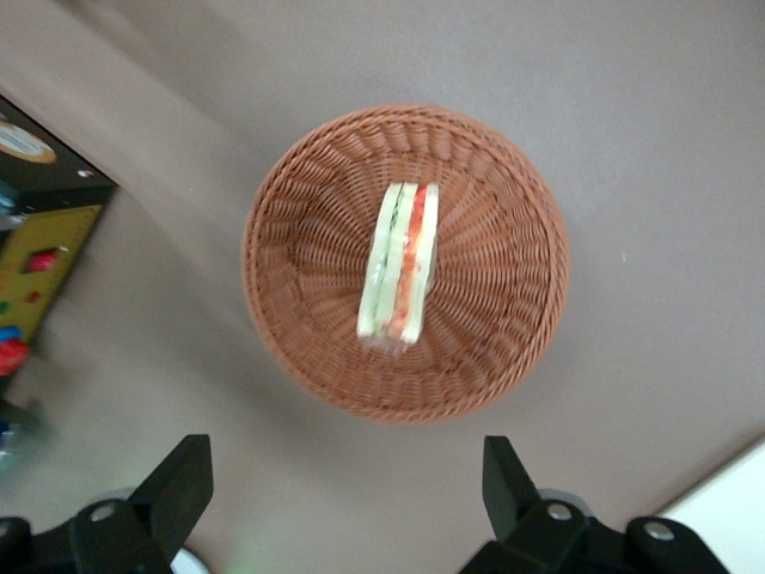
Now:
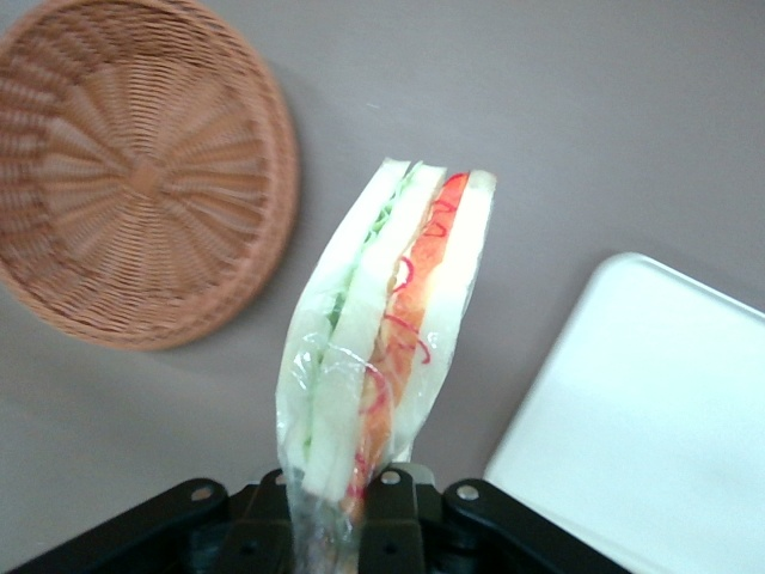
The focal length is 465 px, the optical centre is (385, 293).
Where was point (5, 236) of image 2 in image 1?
[268, 292]
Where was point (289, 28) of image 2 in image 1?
[574, 167]
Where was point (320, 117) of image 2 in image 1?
[573, 254]
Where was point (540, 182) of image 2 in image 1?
[744, 360]
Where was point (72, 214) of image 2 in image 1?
[319, 277]
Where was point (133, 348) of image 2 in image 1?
[364, 416]
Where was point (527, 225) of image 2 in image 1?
[717, 389]
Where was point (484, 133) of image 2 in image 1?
[713, 307]
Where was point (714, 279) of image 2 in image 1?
out of view
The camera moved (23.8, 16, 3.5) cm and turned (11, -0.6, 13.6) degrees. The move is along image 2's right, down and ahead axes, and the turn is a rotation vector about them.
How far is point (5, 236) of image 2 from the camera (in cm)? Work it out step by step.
Same point in image 1: (268, 292)
Lens distortion: small
With the camera's turn undone = (268, 292) rotated by (-11, 0.6, -13.6) degrees = (284, 409)
Disparity in x = 284 - 5 = 279 px
Pixels from centre = 284 - 385 = -101 px
Depth = (focal length · move right - pixels from centre · move ahead) / disparity = (465 · 23.8 - (-101) · 3.5) / 279 = (11067 - (-353.5)) / 279 = 11420.5 / 279 = 40.9 cm
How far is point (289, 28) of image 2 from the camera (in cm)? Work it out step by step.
Same point in image 1: (574, 167)
Lens distortion: small
With the camera's turn undone = (574, 167) rotated by (-11, 0.6, -13.6) degrees = (548, 219)
Disparity in x = 548 - 289 = 259 px
Pixels from centre = 548 - 385 = 163 px
Depth = (focal length · move right - pixels from centre · move ahead) / disparity = (465 · 23.8 - 163 · 3.5) / 259 = (11067 - 570.5) / 259 = 10496.5 / 259 = 40.5 cm
